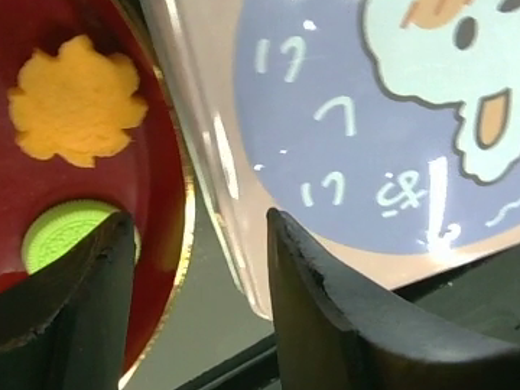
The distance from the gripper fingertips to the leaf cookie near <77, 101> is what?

about 2.6 in

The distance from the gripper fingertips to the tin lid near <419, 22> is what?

about 3.3 in

